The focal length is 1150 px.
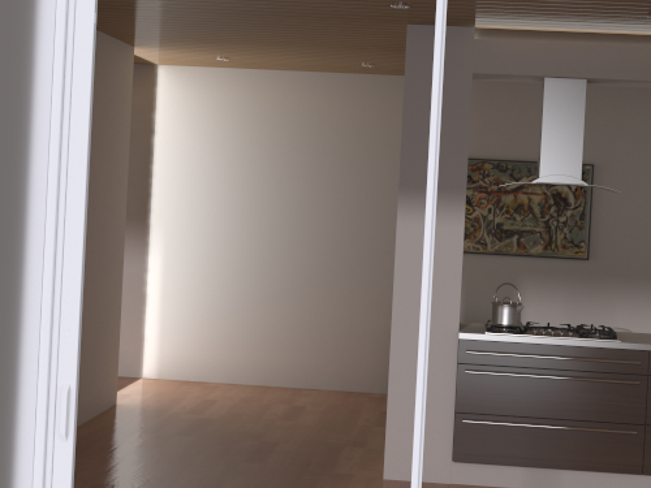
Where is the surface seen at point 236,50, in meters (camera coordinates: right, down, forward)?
(-0.66, -1.44, 8.56)

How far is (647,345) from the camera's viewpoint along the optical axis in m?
6.59

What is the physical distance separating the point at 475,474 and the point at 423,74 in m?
2.38

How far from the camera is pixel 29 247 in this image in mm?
3509

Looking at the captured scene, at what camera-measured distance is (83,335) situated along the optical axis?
315 inches

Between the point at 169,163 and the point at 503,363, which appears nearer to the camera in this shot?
the point at 503,363

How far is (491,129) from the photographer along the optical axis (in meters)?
9.63

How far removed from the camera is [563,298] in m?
9.61

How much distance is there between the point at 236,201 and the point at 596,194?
3051mm

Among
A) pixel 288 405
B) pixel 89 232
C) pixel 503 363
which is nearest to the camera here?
pixel 503 363

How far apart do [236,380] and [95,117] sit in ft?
9.80

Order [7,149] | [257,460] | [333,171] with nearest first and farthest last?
[7,149], [257,460], [333,171]

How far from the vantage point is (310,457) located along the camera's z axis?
7.37 m

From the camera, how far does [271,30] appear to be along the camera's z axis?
7.39 m

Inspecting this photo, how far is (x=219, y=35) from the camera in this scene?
307 inches

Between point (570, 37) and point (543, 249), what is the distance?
3.20 m

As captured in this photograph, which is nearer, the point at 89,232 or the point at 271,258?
the point at 89,232

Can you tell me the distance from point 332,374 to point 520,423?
11.1 feet

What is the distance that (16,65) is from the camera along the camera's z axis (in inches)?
137

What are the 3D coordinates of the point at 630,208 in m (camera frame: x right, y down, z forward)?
(2.55, -0.29, 9.52)

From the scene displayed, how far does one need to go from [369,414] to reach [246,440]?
139cm

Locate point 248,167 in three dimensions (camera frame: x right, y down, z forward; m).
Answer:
(-0.66, -0.66, 9.89)

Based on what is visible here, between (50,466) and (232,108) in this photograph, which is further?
(232,108)
